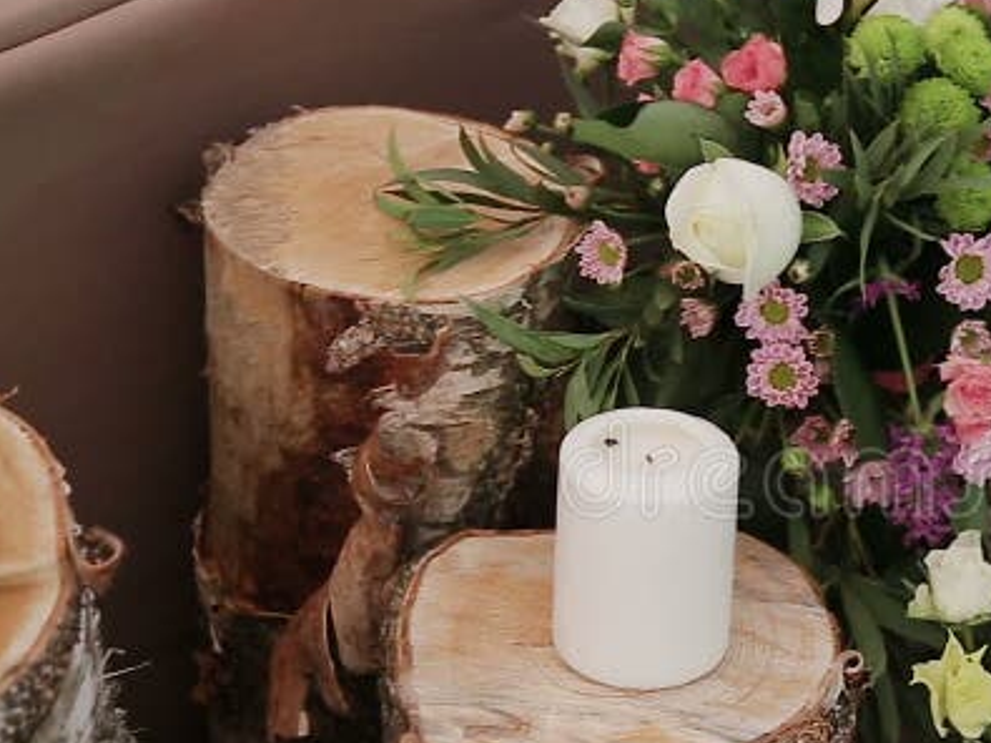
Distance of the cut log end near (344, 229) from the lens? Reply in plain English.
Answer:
Roughly 1.45 metres.
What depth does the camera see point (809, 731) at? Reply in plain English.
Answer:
1.34 metres or so.
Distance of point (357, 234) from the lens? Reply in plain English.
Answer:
The camera is 1.45 metres from point (357, 234).
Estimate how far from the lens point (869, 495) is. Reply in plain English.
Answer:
1.43 metres or so.
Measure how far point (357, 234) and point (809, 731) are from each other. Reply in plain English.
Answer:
Roughly 0.28 metres.
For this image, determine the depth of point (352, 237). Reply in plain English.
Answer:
Around 1.45 metres.
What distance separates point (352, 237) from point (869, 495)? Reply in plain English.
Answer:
roughly 0.23 metres
